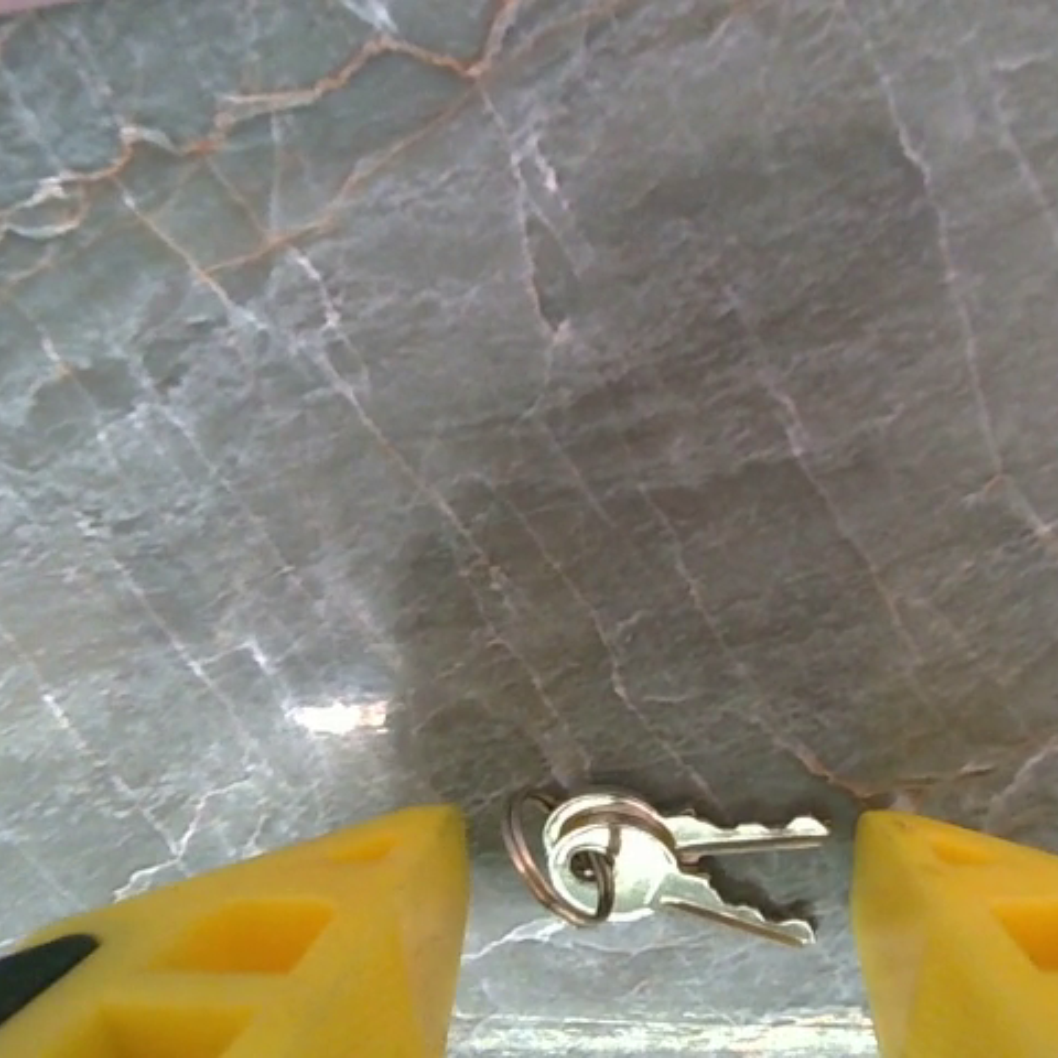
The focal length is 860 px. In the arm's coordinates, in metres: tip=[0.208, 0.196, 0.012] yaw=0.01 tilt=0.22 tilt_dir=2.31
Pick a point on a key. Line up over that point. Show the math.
Key: at (653, 880)
Going straight down, the gripper lands at: (663, 843)
Error right in the picture: about -0.001 m
Error up in the picture: about -0.006 m
Picture right, in the arm's axes = (cos(yaw), sin(yaw)) = (cos(0.01), sin(0.01)) = (1.000, 0.010)
Picture up, in the arm's axes = (-sin(yaw), cos(yaw)) = (-0.010, 1.000)
Move = error right * picture right + error up * picture up = -0.001 * (1.000, 0.010) + (-0.006) * (-0.010, 1.000) = (-0.001, -0.006) m
Goal = tip + move = (0.208, 0.196) + (-0.001, -0.006) = (0.207, 0.190) m
Length of the move = sqrt((-0.001)^2 + (-0.006)^2) = 0.006 m
Lined up already (within 0.02 m)? 0.006 < 0.02, so yes
